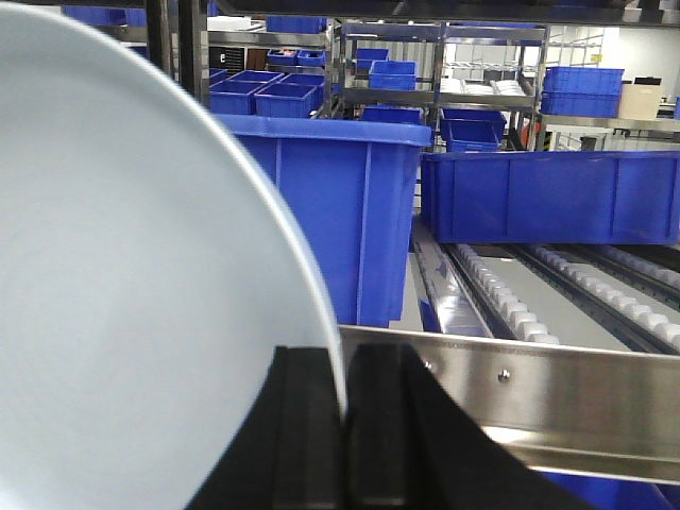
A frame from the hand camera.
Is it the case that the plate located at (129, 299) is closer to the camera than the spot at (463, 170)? Yes
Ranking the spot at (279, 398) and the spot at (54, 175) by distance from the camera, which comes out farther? The spot at (54, 175)
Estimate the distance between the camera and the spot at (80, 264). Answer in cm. 14.9 centimetres
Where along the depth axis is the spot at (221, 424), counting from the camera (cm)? 13.9 centimetres
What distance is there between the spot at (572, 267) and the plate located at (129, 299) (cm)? 74.6 centimetres
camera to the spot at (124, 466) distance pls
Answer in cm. 14.9 centimetres
